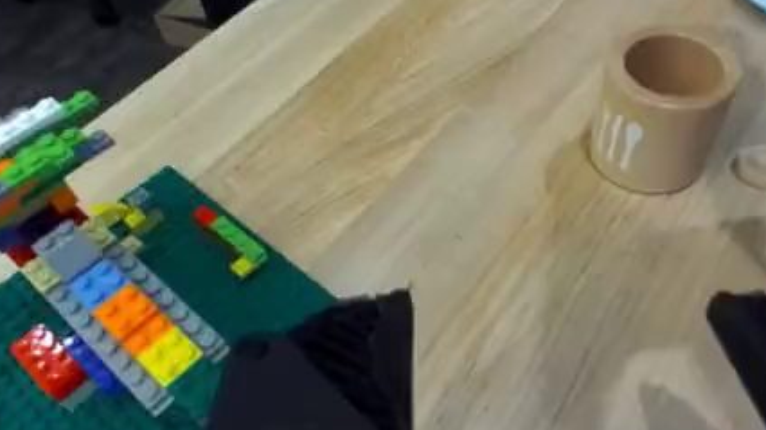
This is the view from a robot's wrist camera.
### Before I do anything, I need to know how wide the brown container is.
Somewhere near 0.055 metres.

